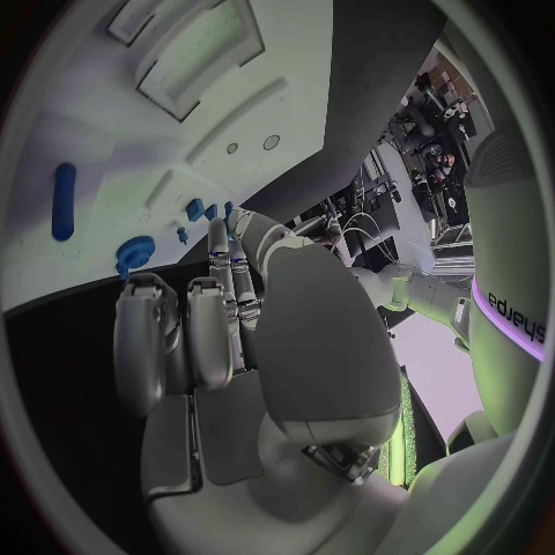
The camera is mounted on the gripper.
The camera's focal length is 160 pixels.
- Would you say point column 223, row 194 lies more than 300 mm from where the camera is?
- no
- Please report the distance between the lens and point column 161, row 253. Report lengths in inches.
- Somewhere near 10.6 in.
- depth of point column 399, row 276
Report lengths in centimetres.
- It's about 38.1 cm away.
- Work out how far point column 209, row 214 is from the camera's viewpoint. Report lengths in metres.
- I'd say 0.224 m.
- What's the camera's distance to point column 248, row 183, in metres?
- It's 0.232 m away.
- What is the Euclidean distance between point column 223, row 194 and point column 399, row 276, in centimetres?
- That's roughly 49.4 cm.
